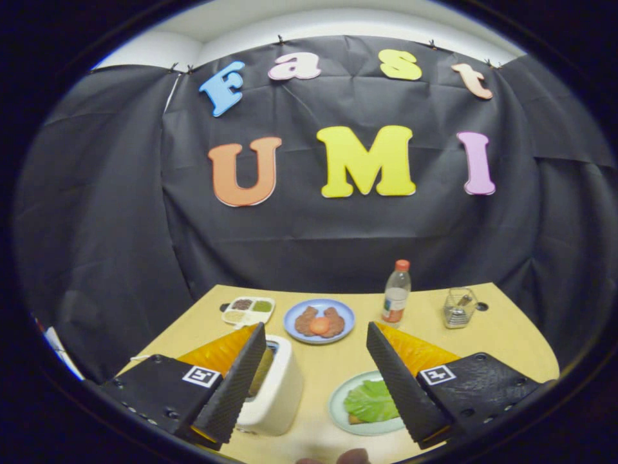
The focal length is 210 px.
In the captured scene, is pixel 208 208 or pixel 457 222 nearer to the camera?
pixel 457 222

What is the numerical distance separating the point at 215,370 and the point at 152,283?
3.150 feet

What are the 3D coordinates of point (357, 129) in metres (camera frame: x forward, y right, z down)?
(0.677, 0.178, -0.446)

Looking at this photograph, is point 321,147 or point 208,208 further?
point 208,208

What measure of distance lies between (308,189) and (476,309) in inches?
30.96

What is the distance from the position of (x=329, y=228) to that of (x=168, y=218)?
756 millimetres

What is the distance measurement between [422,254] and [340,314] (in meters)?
0.44

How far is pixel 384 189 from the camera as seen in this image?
72.7 centimetres

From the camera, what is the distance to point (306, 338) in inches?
18.63

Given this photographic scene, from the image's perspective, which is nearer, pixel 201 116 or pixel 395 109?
pixel 395 109

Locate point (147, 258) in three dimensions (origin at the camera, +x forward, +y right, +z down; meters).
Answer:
(0.711, -0.733, 0.130)

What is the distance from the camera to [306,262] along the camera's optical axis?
834mm

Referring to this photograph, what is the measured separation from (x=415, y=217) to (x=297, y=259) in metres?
0.51

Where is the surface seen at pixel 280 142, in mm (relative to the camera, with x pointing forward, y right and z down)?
(745, -114, -404)

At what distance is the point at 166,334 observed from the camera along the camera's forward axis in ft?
1.47

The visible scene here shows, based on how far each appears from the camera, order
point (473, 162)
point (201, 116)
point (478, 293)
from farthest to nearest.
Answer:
point (201, 116) > point (473, 162) > point (478, 293)

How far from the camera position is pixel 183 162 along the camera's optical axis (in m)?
0.77

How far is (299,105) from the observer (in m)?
0.69

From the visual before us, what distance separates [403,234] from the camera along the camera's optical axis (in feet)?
2.43

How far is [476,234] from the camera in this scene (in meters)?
0.67

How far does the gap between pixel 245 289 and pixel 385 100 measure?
1.02 m

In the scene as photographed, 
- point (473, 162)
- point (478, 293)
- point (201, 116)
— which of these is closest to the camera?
point (478, 293)

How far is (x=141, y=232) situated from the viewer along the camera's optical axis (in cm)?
69.2
